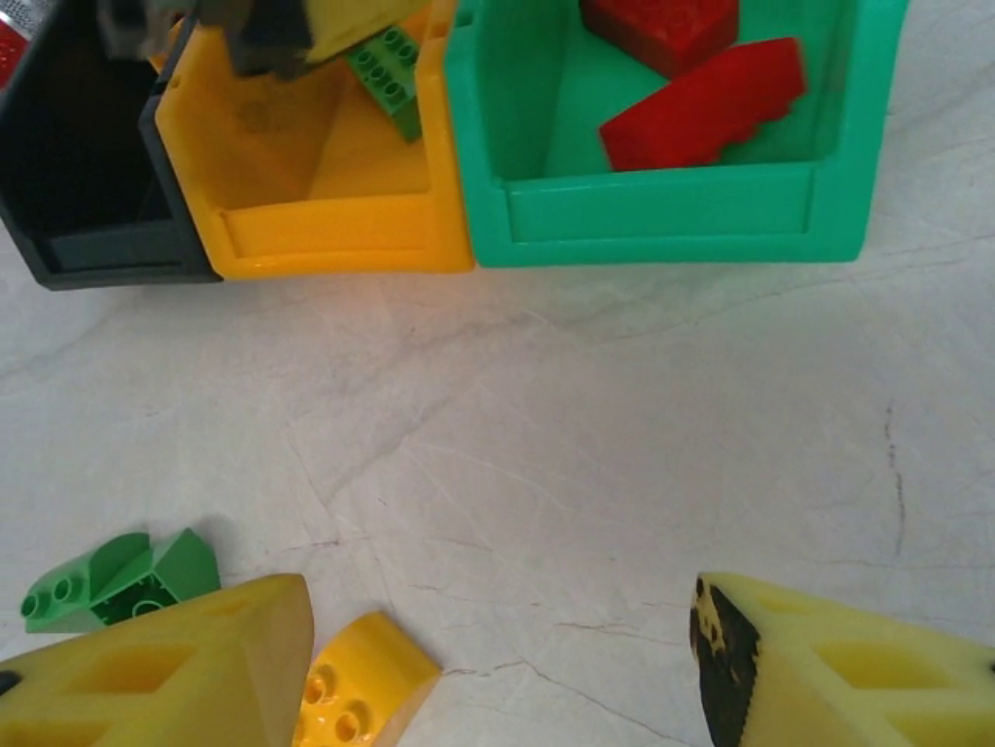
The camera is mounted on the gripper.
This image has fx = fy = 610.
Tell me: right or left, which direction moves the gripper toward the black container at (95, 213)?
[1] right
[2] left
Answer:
[2] left
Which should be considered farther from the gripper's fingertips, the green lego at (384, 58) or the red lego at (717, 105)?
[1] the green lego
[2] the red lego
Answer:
[1] the green lego
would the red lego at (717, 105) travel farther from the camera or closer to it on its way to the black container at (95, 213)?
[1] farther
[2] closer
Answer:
[1] farther
